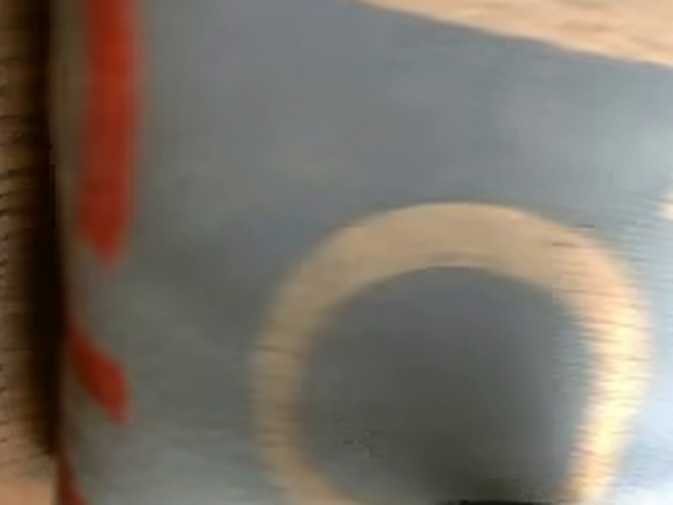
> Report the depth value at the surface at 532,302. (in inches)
4.0 in or so.
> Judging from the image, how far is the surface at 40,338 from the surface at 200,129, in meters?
They're about 0.047 m apart.
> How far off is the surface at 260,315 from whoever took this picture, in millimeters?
Approximately 95 mm.
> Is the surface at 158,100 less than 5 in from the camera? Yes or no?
Yes
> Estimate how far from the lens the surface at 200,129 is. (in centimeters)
The depth is 8.2 cm.
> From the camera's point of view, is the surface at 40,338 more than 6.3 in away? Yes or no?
No
